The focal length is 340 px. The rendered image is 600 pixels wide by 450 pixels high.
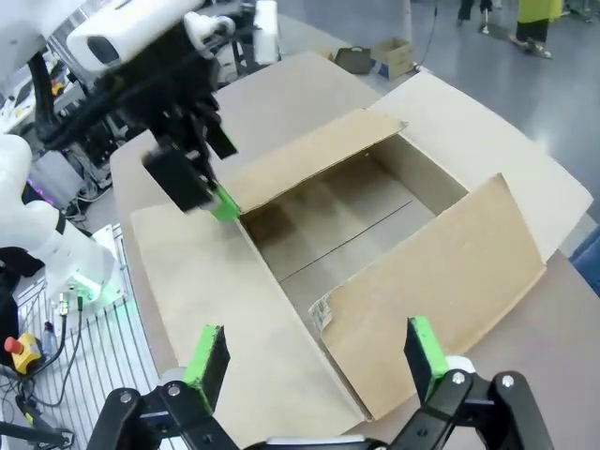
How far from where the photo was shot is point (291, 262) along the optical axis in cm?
48.4

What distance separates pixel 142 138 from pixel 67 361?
56.6cm

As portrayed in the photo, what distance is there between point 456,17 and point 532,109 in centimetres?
141.0

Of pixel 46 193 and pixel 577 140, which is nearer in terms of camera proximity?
pixel 577 140

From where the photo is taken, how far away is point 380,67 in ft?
6.517

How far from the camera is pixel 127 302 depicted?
666 mm

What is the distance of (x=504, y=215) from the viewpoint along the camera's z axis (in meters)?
0.297

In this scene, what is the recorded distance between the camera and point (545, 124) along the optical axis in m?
1.590

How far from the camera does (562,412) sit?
0.944 ft

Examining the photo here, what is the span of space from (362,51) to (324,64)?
63.36 inches

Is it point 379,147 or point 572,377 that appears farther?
point 379,147

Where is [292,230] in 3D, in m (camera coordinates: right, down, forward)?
(-0.013, -0.004, 0.513)

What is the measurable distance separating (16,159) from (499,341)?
2.644 feet

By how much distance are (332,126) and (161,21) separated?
13.20 inches

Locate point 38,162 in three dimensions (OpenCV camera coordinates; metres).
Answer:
(-1.663, -0.446, 1.670)

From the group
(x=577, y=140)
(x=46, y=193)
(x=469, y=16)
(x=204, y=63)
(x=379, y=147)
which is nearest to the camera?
(x=204, y=63)

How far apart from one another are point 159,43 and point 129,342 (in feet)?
1.994

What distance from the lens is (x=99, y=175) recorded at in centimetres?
193.8

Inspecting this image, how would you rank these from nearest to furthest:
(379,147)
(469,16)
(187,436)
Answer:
(187,436) < (379,147) < (469,16)

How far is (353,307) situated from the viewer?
0.913ft

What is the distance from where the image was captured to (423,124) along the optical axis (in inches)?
17.51

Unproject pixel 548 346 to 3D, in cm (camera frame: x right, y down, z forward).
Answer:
(32.3, 14.8, 34.0)
